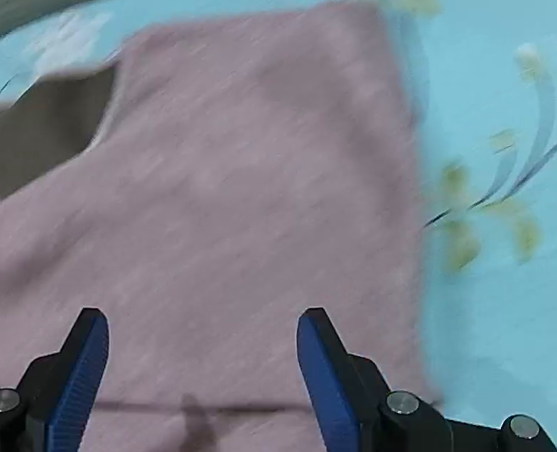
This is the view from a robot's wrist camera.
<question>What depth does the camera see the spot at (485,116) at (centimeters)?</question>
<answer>19.2 centimetres.</answer>
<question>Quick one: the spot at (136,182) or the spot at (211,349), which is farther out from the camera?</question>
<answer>The spot at (136,182).</answer>
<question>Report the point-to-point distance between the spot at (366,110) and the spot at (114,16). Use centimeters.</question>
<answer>21.9 centimetres.</answer>
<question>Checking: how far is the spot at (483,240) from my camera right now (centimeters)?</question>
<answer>17.6 centimetres.</answer>
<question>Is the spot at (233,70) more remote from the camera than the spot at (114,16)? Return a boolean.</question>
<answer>False</answer>
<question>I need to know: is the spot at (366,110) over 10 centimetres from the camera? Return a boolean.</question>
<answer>True</answer>
